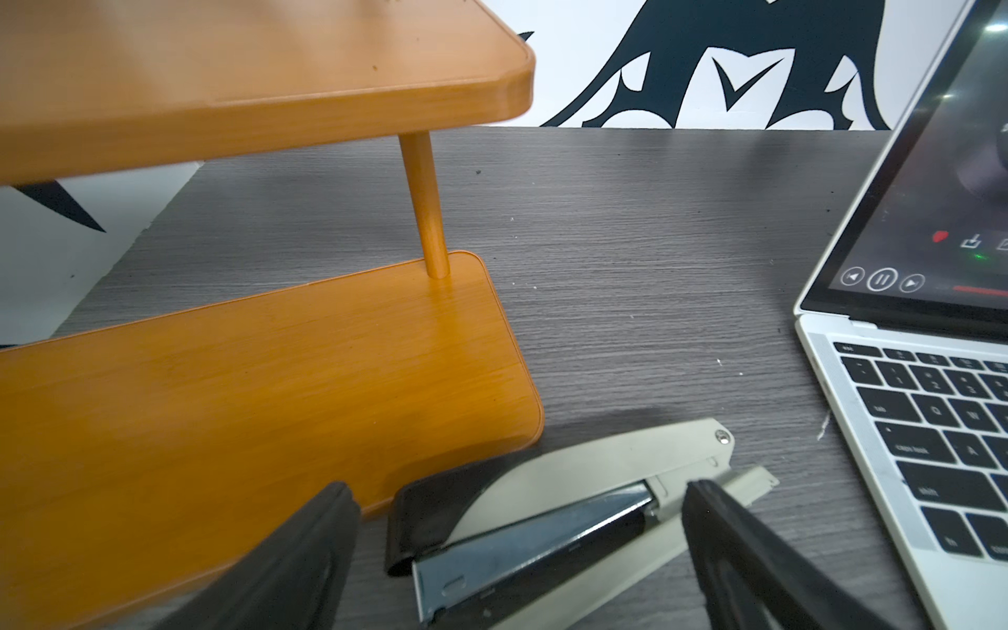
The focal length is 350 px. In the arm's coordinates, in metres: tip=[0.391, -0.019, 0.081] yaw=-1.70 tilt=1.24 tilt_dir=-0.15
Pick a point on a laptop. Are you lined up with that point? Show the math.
Laptop: pixel (901, 309)
Where the gripper would land if lowered straight down: (509, 541)
Gap right in the picture ~ 0.241 m
Gap up in the picture ~ 0.116 m
Picture right, in the arm's axes = (cos(yaw), sin(yaw)) = (cos(-1.70), sin(-1.70)) = (-0.129, -0.992)
Picture up, in the arm's axes = (-sin(yaw), cos(yaw)) = (0.992, -0.129)
Move = gap right * picture right + gap up * picture up = 0.241 * (-0.129, -0.992) + 0.116 * (0.992, -0.129) = (0.084, -0.254) m
New position = tip + move = (0.391, -0.019) + (0.084, -0.254) = (0.475, -0.273) m
Length of the move = sqrt(0.084**2 + (-0.254)**2) = 0.268 m
Lined up (within 0.02 m)? 0.268 >= 0.02, so no
